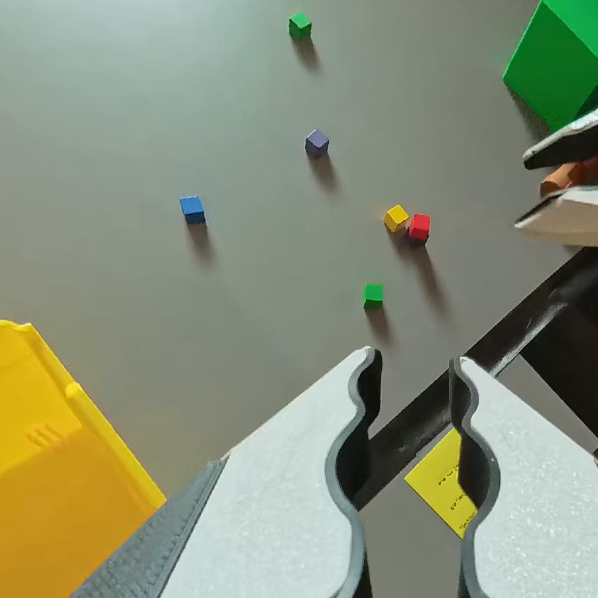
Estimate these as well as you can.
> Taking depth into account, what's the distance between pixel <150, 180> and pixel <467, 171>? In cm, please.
Somewhere around 19.7cm.
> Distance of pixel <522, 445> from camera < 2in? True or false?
False.
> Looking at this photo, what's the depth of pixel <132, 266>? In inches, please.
Looks like 12.8in.
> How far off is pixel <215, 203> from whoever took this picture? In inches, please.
13.6in from the camera.
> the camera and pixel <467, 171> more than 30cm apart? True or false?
True.
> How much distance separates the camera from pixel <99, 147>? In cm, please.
Estimated at 35.4cm.
